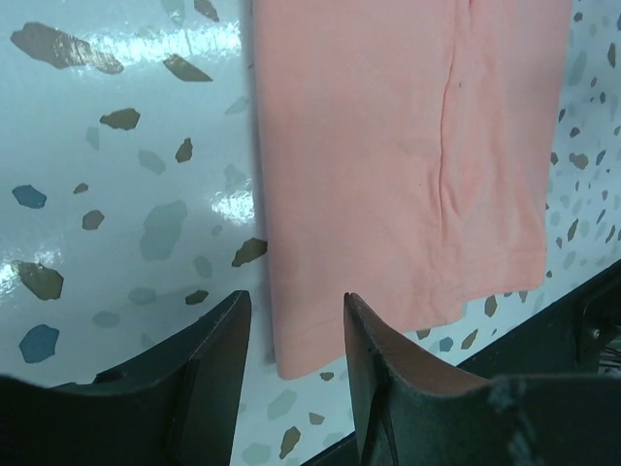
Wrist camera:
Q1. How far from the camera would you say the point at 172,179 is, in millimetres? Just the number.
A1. 153

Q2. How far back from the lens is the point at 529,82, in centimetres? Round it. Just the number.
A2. 25

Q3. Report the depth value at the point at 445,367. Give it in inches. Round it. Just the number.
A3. 3

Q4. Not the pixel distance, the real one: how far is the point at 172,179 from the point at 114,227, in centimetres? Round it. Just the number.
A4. 3

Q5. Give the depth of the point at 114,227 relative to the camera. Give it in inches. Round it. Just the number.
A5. 6

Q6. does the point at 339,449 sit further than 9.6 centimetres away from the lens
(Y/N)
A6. Y

